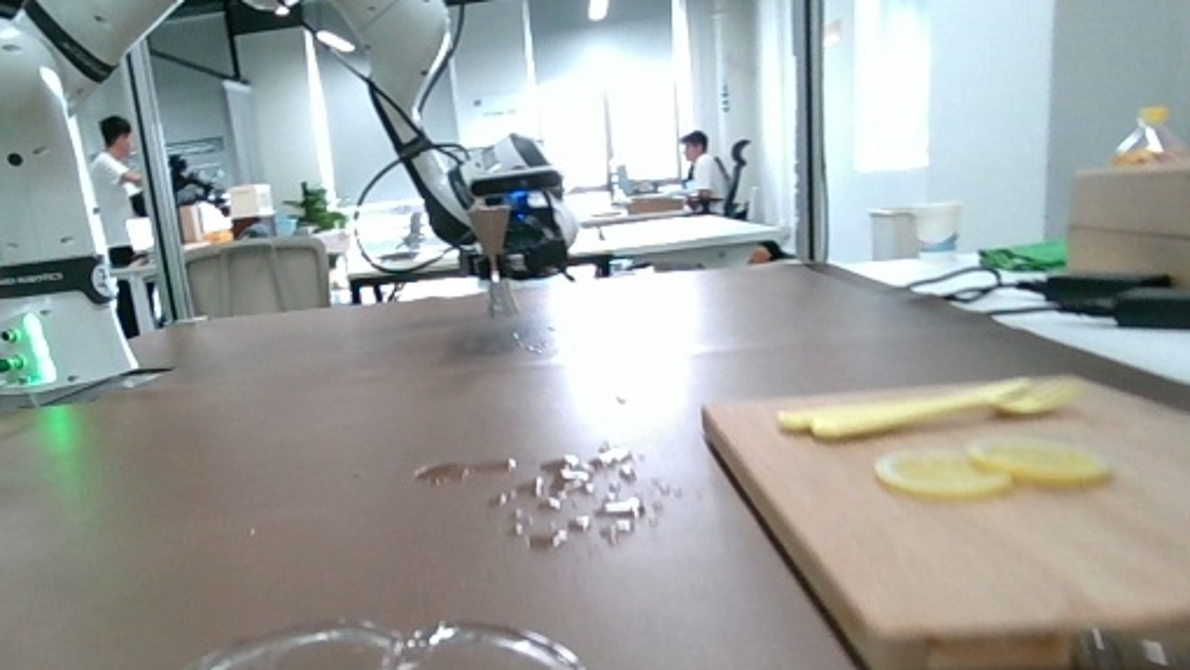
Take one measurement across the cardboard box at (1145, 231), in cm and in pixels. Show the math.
Real size ≈ 11.1 cm
Endpoints: (1145, 166), (1145, 271)
Apparent size = 271 - 166 = 105 px
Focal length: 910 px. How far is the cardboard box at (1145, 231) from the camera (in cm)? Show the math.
Distance from the camera = focal length * real size / apparent size = 910 * 11.1 / 105 = 96.2 cm
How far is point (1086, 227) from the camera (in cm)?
106.0
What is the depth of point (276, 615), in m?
0.389
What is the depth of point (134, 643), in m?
0.378
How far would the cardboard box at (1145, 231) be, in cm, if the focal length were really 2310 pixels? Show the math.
Distance from the camera = focal length * real size / apparent size = 2310 * 11.1 / 105 = 244.2 cm
